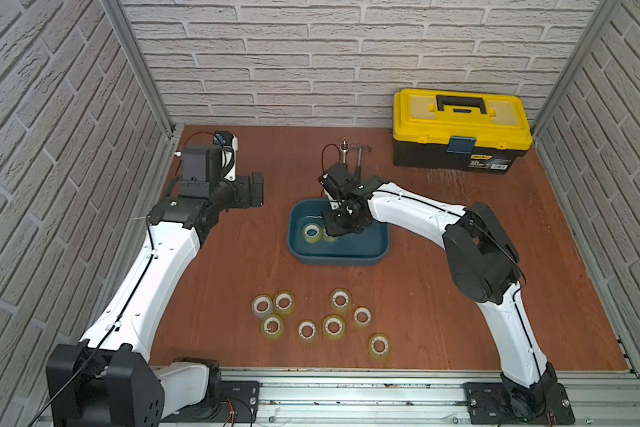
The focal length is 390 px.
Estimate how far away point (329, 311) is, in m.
0.869
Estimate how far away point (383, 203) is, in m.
0.686
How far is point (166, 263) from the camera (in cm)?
49.1
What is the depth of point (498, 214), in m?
1.042
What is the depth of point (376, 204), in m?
0.696
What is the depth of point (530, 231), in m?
1.002
